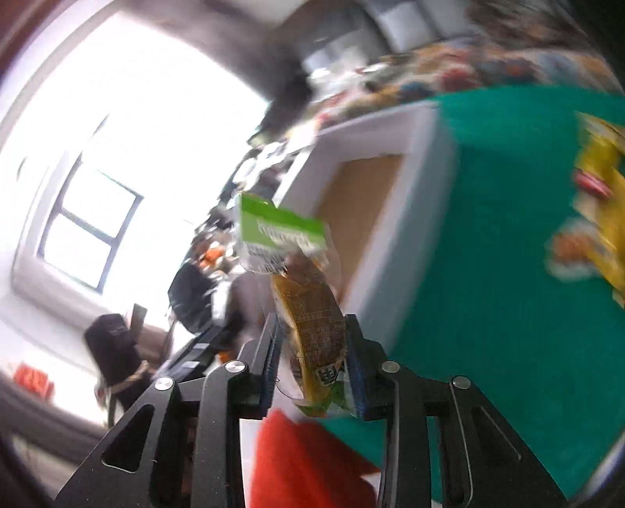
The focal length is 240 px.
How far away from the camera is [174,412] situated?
5.3cm

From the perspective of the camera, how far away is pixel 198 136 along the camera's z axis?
1.695 metres

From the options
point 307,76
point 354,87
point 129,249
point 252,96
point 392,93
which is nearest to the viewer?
point 392,93

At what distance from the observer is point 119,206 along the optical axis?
183.4cm

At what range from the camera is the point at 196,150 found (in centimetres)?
176.5

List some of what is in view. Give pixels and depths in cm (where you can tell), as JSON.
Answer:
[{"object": "green cloth", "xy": [508, 195], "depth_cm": 23.0}, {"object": "green-topped sausage pack", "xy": [309, 309]}]

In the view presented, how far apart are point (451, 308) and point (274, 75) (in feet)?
6.355

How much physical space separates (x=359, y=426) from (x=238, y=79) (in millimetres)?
2089

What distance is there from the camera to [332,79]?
109.2cm

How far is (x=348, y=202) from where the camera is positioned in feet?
1.495

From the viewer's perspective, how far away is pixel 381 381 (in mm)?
71

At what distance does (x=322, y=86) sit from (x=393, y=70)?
1.806 ft

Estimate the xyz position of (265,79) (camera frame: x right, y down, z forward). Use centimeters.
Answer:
(-32.1, -136.6, 144.5)

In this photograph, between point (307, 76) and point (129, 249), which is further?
point (129, 249)

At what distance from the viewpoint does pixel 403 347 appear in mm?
263

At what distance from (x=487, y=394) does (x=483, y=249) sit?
0.555ft

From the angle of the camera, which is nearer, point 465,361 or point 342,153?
point 465,361

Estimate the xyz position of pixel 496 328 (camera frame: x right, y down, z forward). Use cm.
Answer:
(20.1, 7.4, 19.1)
